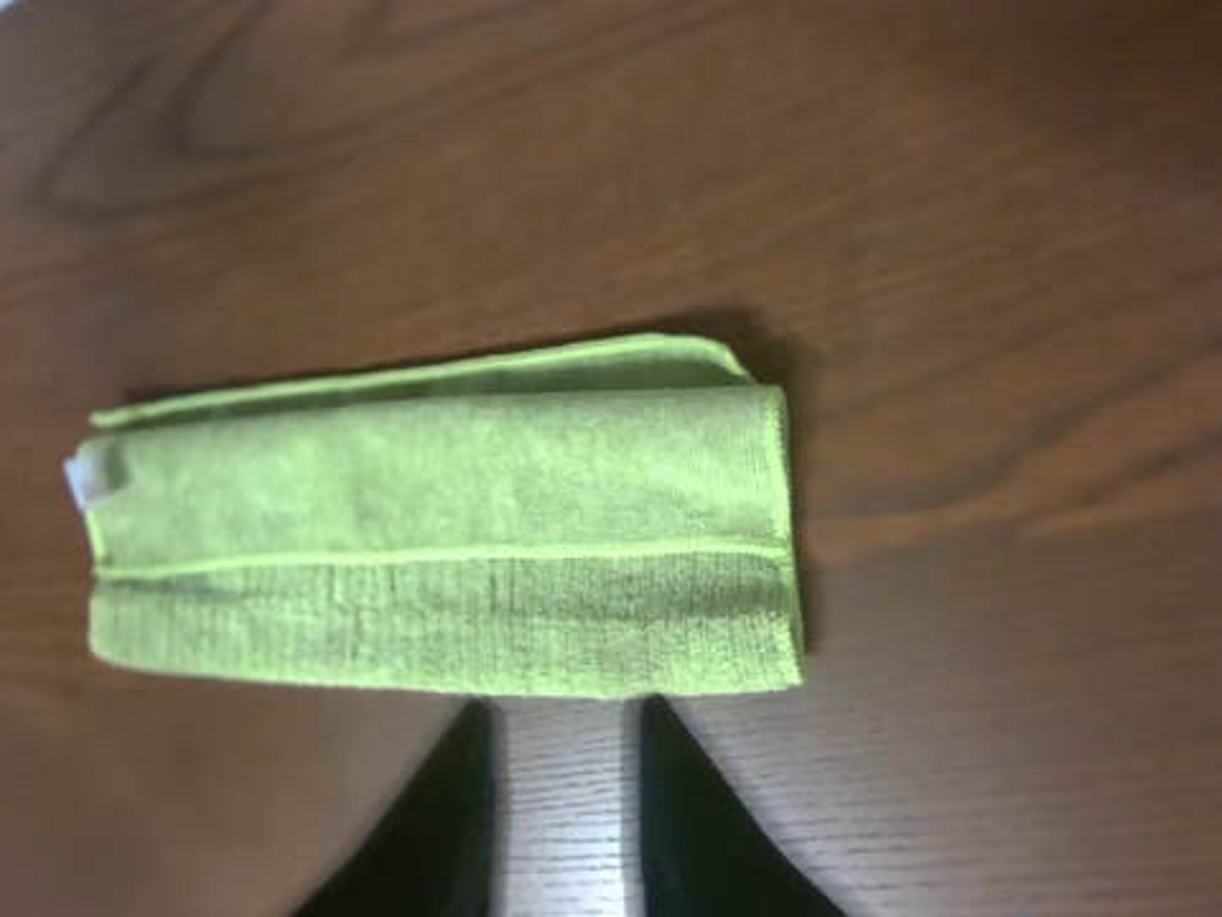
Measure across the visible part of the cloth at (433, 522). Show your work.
Physical size: about 12.4 cm
Edges: (427, 368), (440, 691)
Apparent size = sqrt((440 - 427)^2 + (691 - 368)^2) = 323 px
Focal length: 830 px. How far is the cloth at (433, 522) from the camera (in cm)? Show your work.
Depth = focal length * physical size / apparent size = 830 * 12.4 / 323 = 31.9 cm
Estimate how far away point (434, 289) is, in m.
0.325
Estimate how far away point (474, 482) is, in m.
0.299
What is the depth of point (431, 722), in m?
0.326
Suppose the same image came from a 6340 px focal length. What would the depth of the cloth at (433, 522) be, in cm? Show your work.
Depth = focal length * physical size / apparent size = 6340 * 12.4 / 323 = 243.4 cm
